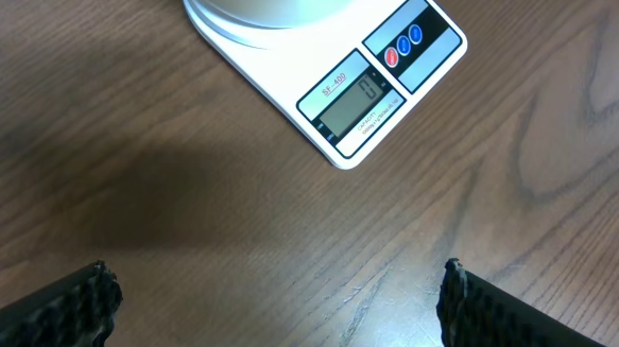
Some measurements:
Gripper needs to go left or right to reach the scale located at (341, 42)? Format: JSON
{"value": "right"}
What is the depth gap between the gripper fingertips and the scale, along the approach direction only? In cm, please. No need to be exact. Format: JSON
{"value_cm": 20}
